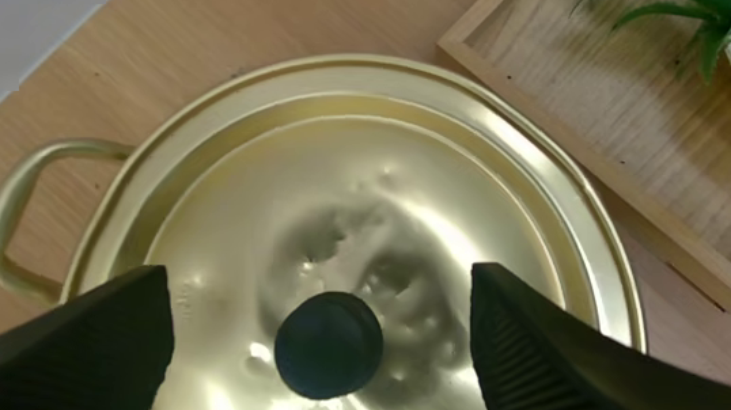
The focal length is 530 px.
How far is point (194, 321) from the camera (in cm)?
15.5
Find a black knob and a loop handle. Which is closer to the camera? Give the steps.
Black knob: pixel (328, 344), depth ≈ 12.6 cm
Loop handle: pixel (12, 217), depth ≈ 15.2 cm
Depths: 12.6 < 15.2
Answer: black knob
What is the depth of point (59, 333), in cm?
7.8
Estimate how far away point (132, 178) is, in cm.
16.2
